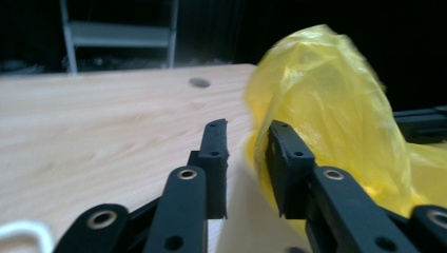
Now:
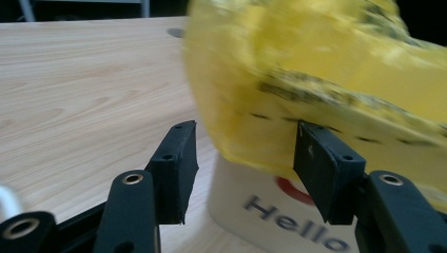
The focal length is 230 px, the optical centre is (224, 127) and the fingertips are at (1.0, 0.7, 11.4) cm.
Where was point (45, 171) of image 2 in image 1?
[76, 210]
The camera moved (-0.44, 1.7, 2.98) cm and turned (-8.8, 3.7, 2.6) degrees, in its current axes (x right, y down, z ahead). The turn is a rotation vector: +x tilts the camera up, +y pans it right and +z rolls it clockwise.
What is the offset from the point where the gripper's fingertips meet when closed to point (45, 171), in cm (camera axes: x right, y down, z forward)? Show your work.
In image 1: (76, 210)
Lens distortion: small
Without the rotation = (76, 210) rotated by (8.8, -3.7, -2.6) degrees = (65, 181)
Parallax in x = 65 - 45 = 20 px
Pixels from centre = 65 - 224 = -159 px
Depth = (focal length * move right - pixels from centre * move ahead) / parallax = (230 * (-0.44) - (-159) * 2.98) / 20 = (-101.2 - (-473.82)) / 20 = 372.62 / 20 = 18.6 cm
Right of the camera = (x - centre x) * depth / focal length = (45 - 224) * 18.6 / 230 = -14.5 cm
Down from the camera = (y - centre y) * depth / focal length = (171 - 127) * 18.6 / 230 = 3.6 cm
Offset = (right, down, depth) - fingertips = (-14.5, 3.6, 18.6) - (1.0, 0.7, 11.4) = (-15.5, 2.9, 7.2) cm
Would the fingertips close on that exact spot? no
